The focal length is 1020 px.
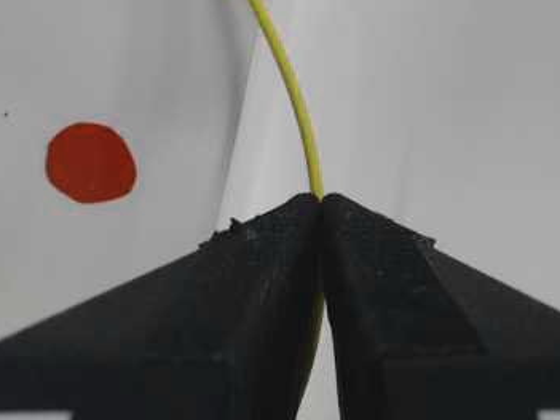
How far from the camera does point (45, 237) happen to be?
0.192m

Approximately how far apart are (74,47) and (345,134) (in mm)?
58

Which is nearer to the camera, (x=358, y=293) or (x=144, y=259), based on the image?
(x=358, y=293)

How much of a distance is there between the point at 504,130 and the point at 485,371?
140 millimetres

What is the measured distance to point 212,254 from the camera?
11.8cm

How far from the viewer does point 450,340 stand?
0.085 m

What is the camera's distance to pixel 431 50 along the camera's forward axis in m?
0.205

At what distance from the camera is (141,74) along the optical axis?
0.186 m

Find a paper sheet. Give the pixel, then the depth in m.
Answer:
(37,47), 0.185 m

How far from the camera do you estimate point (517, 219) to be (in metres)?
0.214

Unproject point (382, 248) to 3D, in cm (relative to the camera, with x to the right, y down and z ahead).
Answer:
(1.2, 0.5, 12.3)

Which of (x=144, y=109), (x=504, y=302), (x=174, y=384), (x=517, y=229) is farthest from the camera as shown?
(x=517, y=229)

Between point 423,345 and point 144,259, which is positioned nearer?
point 423,345

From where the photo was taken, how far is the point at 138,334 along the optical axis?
0.276ft

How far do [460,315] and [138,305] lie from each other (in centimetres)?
3.0

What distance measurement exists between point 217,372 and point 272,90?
136 mm

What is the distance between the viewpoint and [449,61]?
206 millimetres

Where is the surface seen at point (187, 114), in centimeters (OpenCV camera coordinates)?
(-1.7, -1.8, 18.8)
